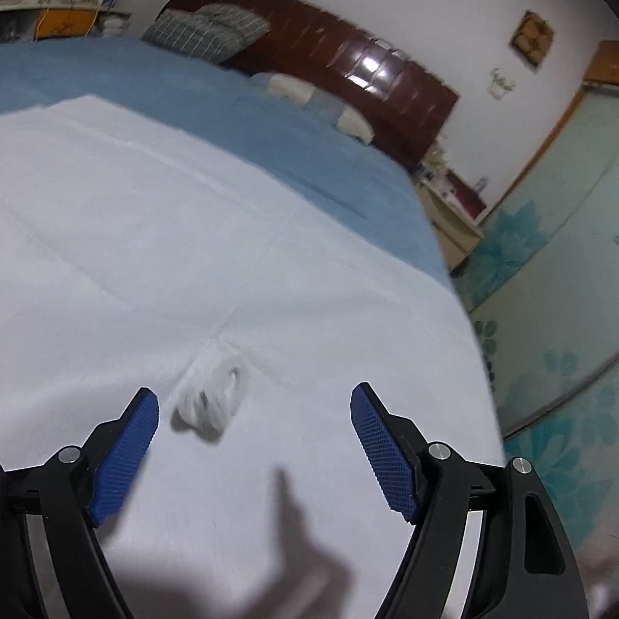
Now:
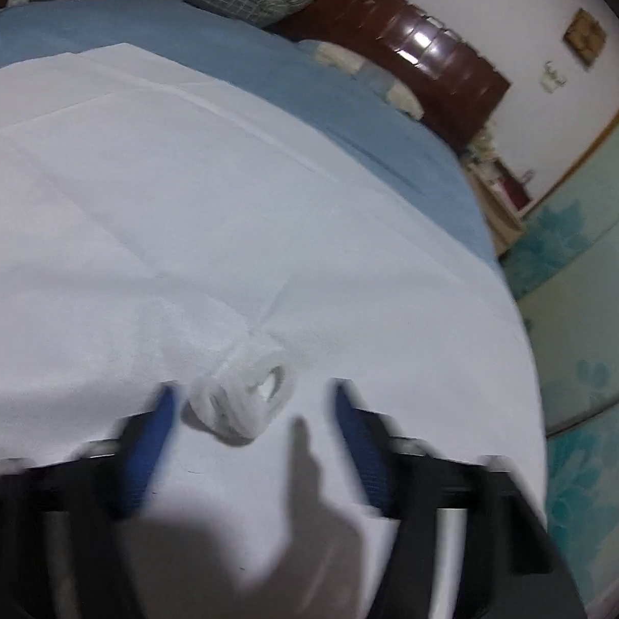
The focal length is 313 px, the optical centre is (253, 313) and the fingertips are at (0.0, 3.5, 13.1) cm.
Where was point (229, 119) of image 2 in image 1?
[183, 173]
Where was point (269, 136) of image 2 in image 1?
[221, 185]
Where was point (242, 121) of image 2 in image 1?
[193, 174]
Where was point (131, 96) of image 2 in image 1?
[99, 155]
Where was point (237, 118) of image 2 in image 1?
[190, 171]
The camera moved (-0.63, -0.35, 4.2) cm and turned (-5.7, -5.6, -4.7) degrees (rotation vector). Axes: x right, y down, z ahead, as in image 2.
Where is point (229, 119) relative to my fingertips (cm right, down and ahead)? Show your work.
In image 1: (183, 173)
Lens distortion: too large to triangulate
Depth by eye ~ 24.3 cm
Right of the camera ~ -2.1 cm
Down from the camera ~ -17.6 cm
Offset = (right, down, depth) - fingertips = (-2.1, -17.6, 24.3) - (0.0, 3.5, 13.1) = (-2.1, -21.1, 11.2) cm
Between the fingers? no
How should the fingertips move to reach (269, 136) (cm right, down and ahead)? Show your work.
In image 1: (221, 185)
Lens distortion: too large to triangulate
Depth by eye ~ 25.3 cm
Right of the camera ~ 1.5 cm
Down from the camera ~ -16.2 cm
Offset = (right, down, depth) - fingertips = (1.5, -16.2, 25.3) - (0.0, 3.5, 13.1) = (1.5, -19.7, 12.2) cm
Between the fingers? no
